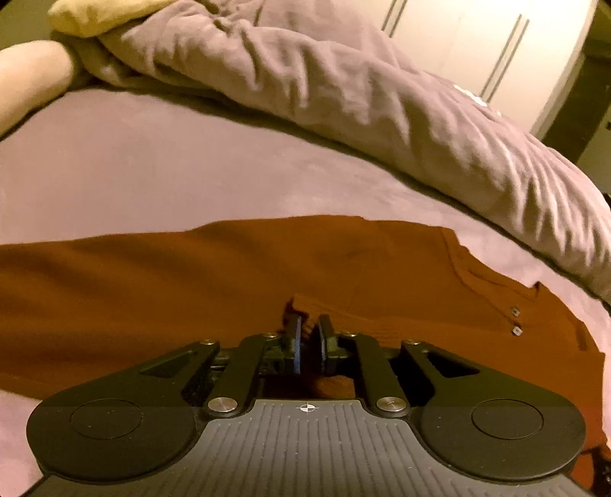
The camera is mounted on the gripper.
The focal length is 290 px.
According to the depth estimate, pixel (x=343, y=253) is 23 cm from the camera.
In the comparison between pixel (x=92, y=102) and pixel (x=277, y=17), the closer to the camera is pixel (x=92, y=102).
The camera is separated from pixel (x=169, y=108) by 35 cm.
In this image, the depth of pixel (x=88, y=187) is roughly 21 cm.
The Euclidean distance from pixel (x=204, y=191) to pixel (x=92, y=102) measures 32 cm.
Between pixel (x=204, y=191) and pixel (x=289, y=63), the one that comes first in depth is pixel (x=204, y=191).
